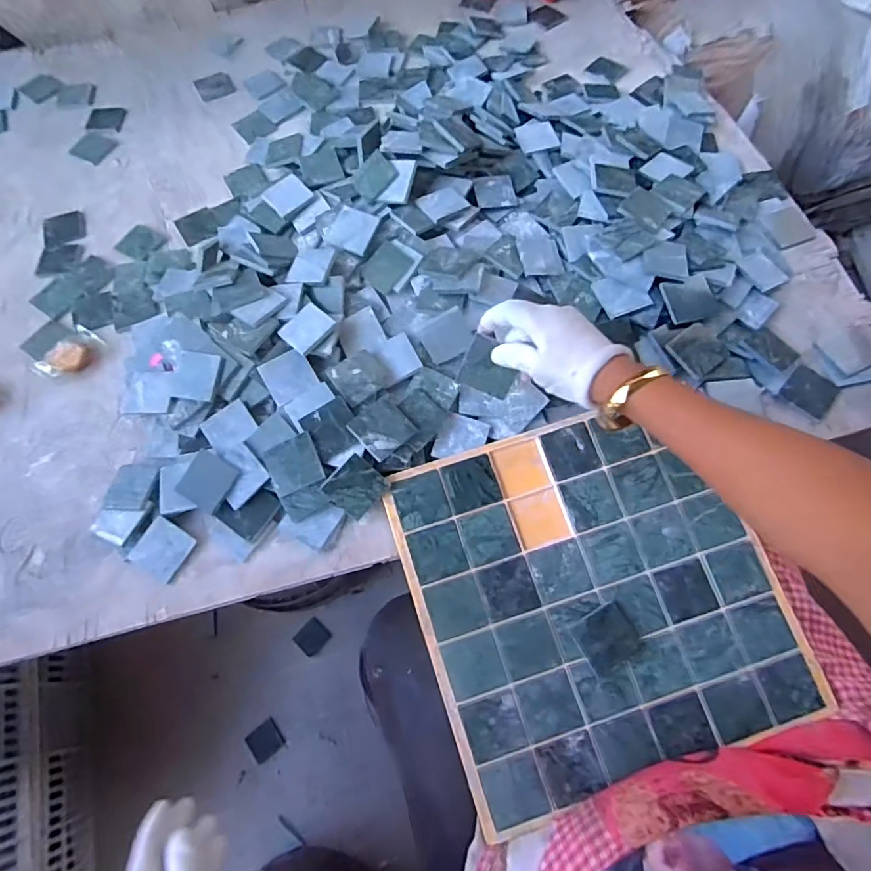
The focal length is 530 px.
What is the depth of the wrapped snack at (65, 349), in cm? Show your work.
Endpoints: (48, 376), (97, 334)
Real size ~ 7.8 cm
Apparent size = sqrt((97 - 48)**2 + (376 - 334)**2) = 65 px
Distance from the camera = focal length * real size / apparent size = 530 * 7.8 / 65 = 63.6 cm
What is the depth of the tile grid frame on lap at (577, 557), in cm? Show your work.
Endpoints: (528, 433), (657, 761)
Real size ~ 33.0 cm
Apparent size = sqrt((657 - 528)**2 + (761 - 433)**2) = 352 px
Distance from the camera = focal length * real size / apparent size = 530 * 33.0 / 352 = 49.7 cm
